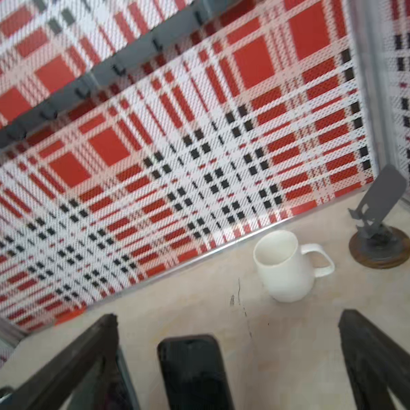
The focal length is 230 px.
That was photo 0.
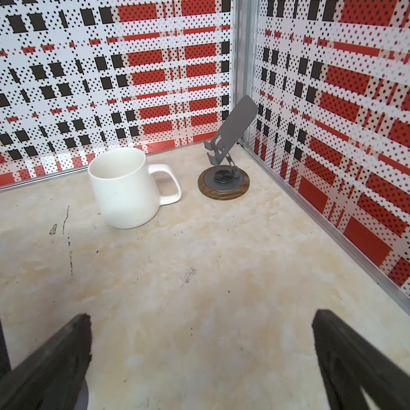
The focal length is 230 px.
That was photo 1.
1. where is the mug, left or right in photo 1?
Left
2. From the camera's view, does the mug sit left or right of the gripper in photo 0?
Right
